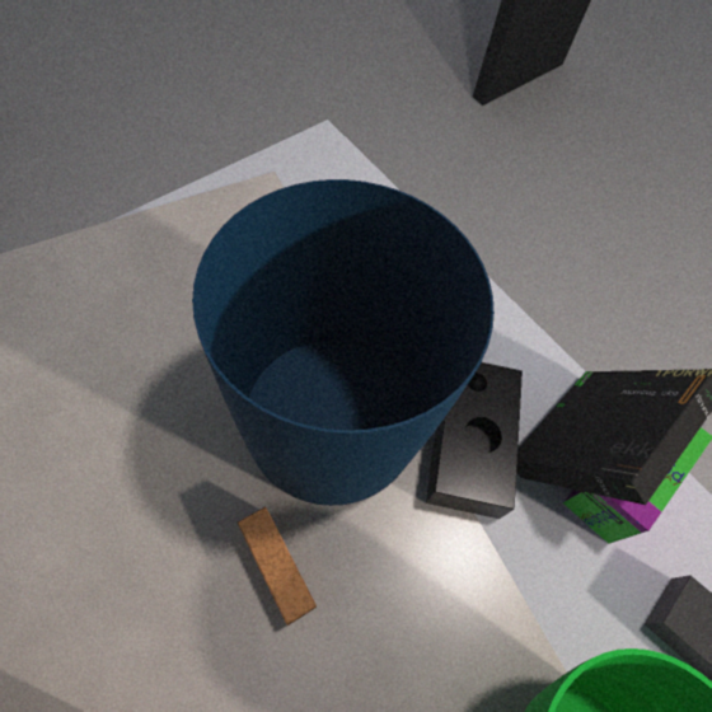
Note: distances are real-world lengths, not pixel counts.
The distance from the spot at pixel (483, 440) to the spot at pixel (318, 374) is 11.3 centimeters.
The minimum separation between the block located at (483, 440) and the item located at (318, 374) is 0.9 centimeters.
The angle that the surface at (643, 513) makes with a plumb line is 90°.
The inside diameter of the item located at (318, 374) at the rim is 12.0 centimeters.
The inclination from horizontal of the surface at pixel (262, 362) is 85°.
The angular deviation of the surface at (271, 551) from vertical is 90°.
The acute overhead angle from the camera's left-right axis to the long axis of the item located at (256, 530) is 59°.
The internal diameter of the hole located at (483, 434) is 2.3 centimeters.
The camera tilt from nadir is 28°.
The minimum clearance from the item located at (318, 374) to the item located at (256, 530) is 1.4 centimeters.
